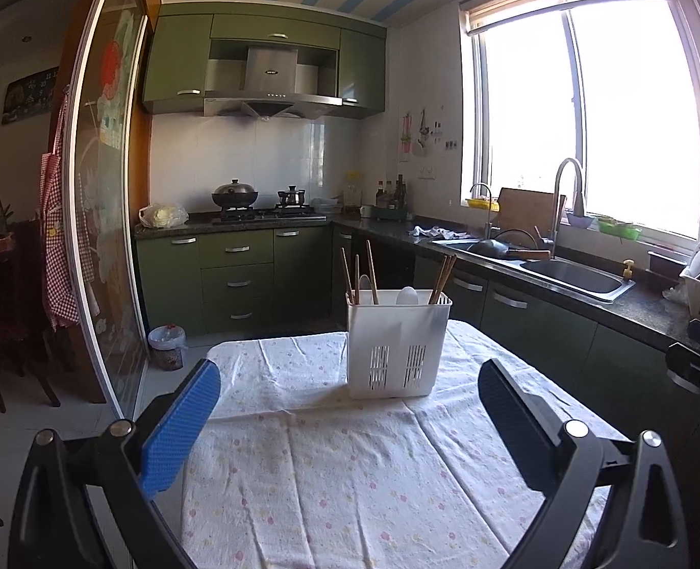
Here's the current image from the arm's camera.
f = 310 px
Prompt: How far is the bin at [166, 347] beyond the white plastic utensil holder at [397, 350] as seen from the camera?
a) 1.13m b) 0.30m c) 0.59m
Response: a

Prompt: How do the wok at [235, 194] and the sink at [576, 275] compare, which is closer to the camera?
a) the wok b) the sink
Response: b

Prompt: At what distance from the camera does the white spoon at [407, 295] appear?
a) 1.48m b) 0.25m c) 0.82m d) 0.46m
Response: d

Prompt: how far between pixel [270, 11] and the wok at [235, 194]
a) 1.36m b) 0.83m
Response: a

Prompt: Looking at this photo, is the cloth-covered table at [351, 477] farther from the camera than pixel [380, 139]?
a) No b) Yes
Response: a

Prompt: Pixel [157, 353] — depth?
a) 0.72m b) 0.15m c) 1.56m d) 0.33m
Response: c

